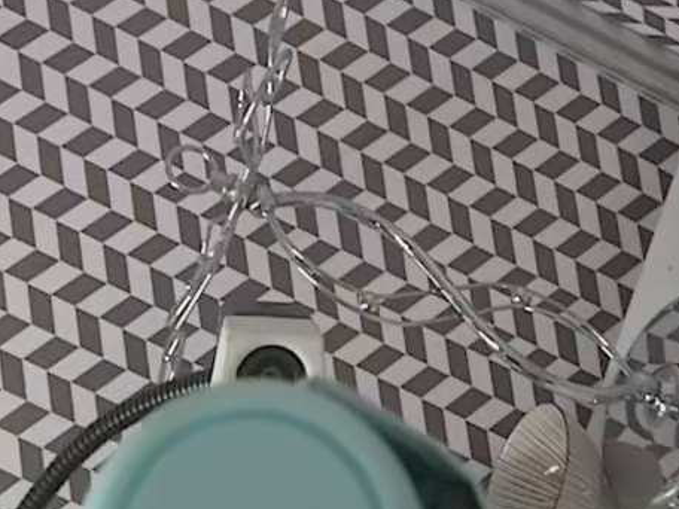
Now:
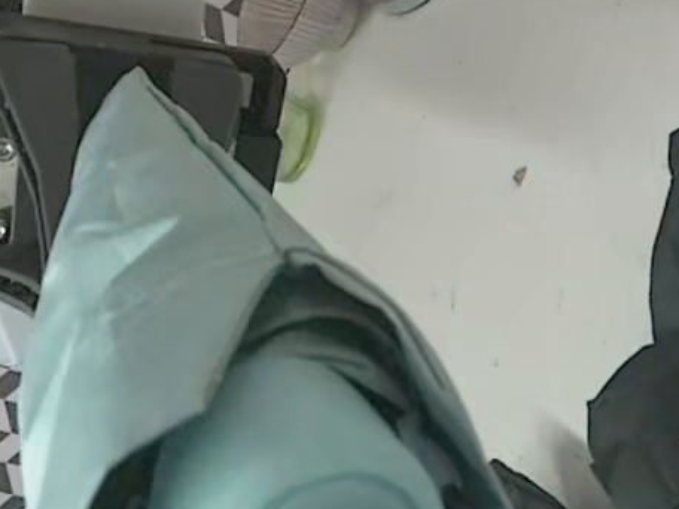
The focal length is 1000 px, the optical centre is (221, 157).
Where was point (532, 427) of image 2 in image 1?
out of view
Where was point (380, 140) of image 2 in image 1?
out of view
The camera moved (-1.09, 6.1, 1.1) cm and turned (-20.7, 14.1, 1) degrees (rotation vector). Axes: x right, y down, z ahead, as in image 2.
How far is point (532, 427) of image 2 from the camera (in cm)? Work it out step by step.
Match in image 1: out of view, so can't triangulate
Estimated depth ≈ 44.3 cm
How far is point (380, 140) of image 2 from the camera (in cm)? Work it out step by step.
Match in image 1: out of view, so can't triangulate
Estimated depth ≈ 61.6 cm
